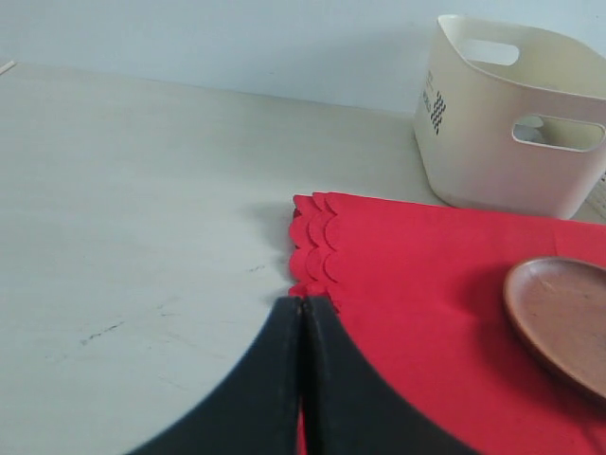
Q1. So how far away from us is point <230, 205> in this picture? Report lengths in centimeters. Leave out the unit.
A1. 43.3

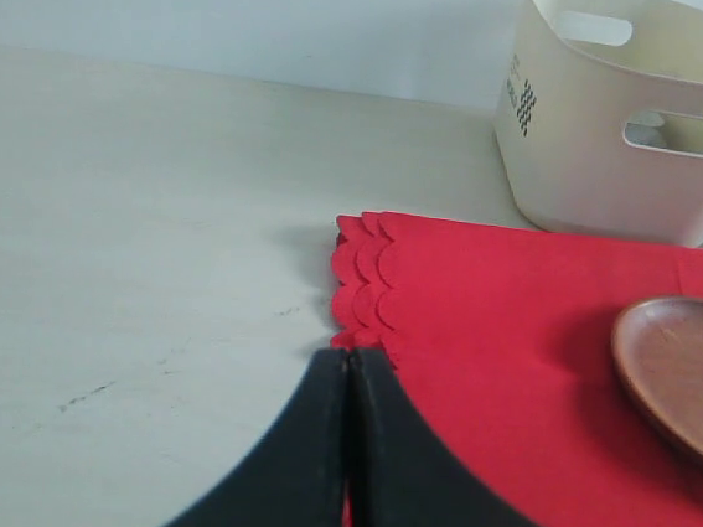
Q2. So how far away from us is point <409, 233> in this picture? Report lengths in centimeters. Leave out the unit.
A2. 43.2

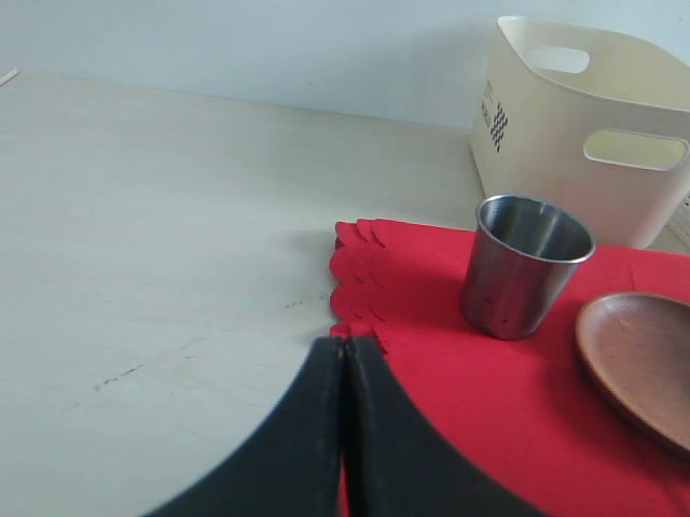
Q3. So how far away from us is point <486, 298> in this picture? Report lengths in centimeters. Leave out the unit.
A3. 33.7

